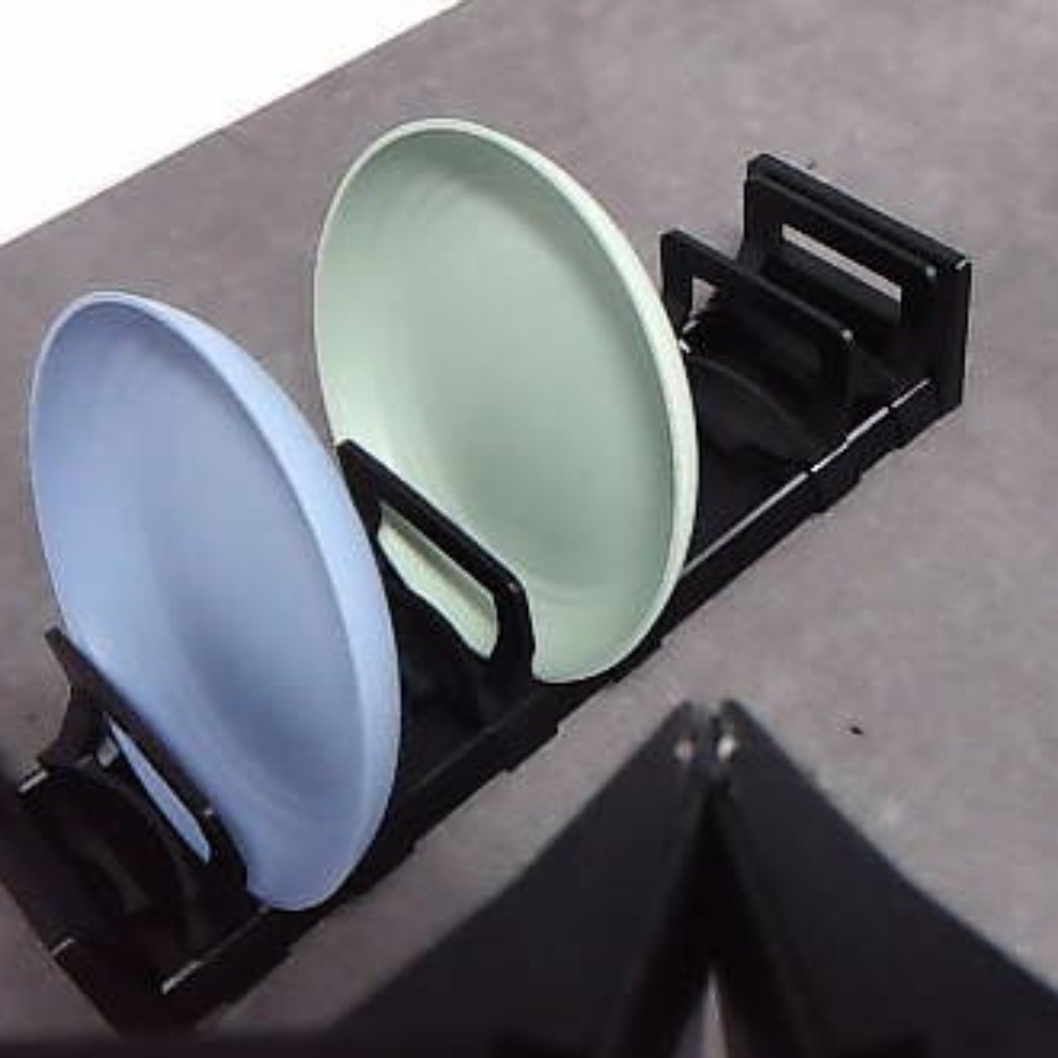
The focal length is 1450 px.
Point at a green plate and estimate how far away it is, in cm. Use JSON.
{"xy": [508, 395], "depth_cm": 53.0}
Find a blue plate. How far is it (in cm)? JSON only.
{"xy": [209, 594], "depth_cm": 50.8}
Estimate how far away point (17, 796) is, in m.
0.47
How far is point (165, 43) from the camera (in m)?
0.76
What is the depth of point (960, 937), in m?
0.09
